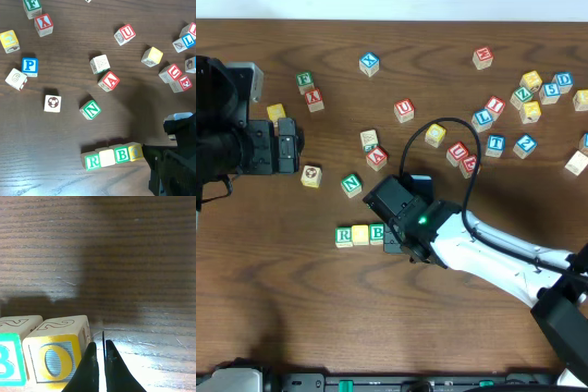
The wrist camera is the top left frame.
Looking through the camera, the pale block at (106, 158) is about 34.4 cm away.
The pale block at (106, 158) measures 3.0 cm across.
